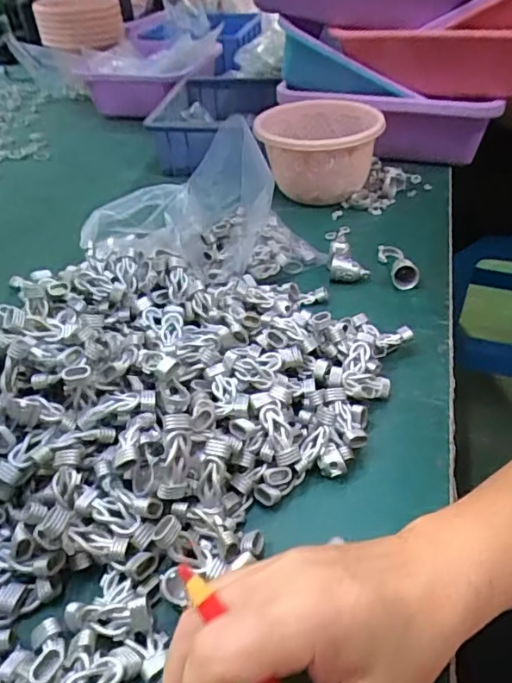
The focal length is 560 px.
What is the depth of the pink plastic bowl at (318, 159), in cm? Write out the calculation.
Edge pixels: (252, 126), (386, 126)
Physical size ≈ 14.9 cm
Size in the image = 386 - 252 = 134 px
Depth = focal length × physical size / size in the image = 560 × 14.9 / 134 = 62.3 cm
